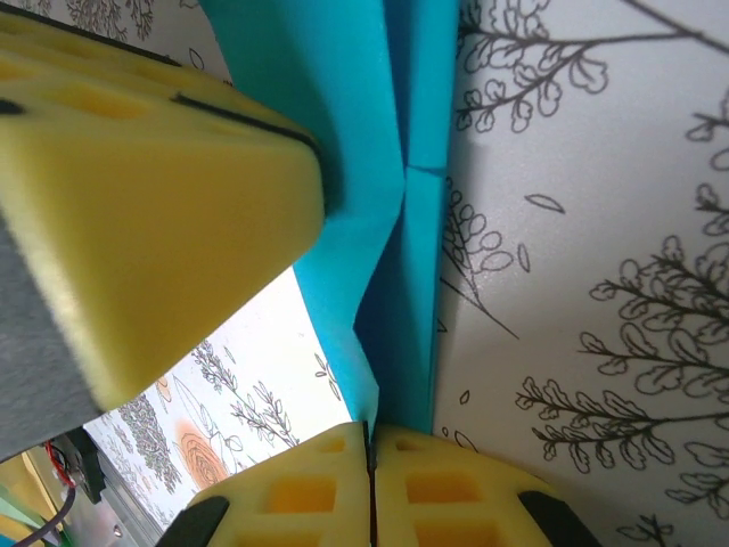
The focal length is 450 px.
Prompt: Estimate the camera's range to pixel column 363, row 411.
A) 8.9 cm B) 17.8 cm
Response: A

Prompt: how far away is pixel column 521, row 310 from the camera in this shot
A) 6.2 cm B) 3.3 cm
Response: A

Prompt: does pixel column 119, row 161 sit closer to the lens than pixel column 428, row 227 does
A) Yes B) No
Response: A

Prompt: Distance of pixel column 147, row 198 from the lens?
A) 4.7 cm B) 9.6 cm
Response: A

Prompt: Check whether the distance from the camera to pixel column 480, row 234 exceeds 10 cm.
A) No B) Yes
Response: A

